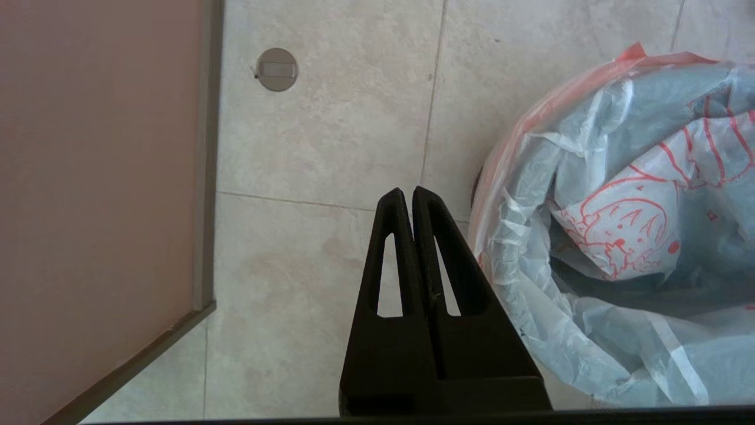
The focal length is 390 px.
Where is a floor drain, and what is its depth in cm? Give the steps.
Position in the image: (277, 68)
Edges: (262, 53), (291, 87)
Span in pixels = √((291 − 262)² + (87 − 53)²) = 45 px
True span ≈ 6.2 cm
Depth = focal length × true span / span in pixels = 390 × 6.2 / 45 = 53.7 cm
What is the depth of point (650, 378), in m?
0.29
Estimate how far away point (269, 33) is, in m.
0.54
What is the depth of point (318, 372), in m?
0.62
